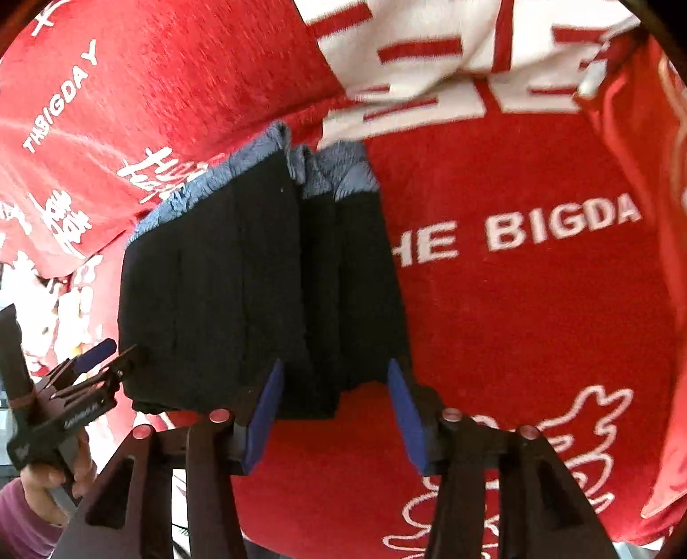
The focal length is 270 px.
1. Of pixel (525,97) and pixel (240,430), which is a longer way from the camera?
a: pixel (525,97) b: pixel (240,430)
a: pixel (525,97)
2. Need to know if pixel (300,448) is further from the camera than pixel (294,91).
a: Yes b: No
b: No
3. Estimate the true distance between pixel (316,500) and pixel (380,355).
a: 28.9 cm b: 14.3 cm
b: 14.3 cm
